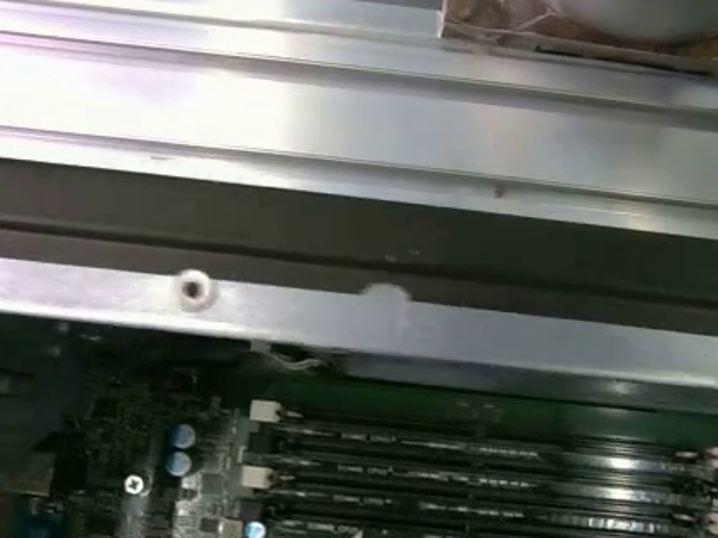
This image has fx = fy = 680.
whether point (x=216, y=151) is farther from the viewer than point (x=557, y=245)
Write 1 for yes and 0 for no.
1

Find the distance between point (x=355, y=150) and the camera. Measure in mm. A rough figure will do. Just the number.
263

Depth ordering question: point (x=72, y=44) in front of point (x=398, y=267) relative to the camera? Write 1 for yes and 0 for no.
0

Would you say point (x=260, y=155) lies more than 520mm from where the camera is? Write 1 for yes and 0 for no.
0

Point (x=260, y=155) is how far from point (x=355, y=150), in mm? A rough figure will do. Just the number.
36

